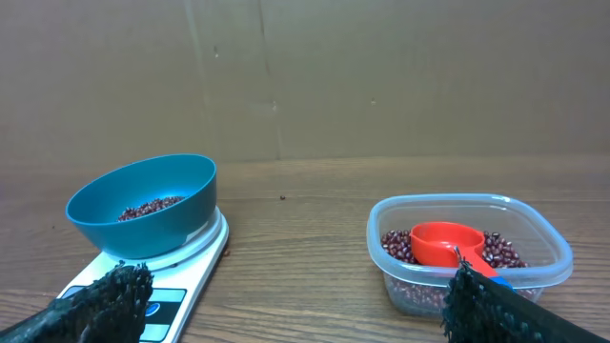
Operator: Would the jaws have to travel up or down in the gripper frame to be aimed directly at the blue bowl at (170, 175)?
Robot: down
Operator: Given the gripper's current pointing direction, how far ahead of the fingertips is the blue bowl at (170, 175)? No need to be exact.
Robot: about 33cm
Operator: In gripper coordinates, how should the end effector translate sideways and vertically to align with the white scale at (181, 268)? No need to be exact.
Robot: left 14cm, then down 17cm
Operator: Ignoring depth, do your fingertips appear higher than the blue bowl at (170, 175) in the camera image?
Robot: no
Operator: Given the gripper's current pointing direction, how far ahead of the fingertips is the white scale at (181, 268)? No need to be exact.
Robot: about 19cm
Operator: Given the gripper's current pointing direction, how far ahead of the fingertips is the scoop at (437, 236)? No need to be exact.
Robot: about 18cm
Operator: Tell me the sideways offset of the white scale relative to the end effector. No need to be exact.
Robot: left 14cm
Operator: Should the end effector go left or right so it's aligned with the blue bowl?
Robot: left
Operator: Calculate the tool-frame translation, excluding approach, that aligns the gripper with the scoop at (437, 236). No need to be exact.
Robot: right 13cm, then down 12cm
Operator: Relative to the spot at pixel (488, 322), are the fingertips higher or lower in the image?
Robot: higher
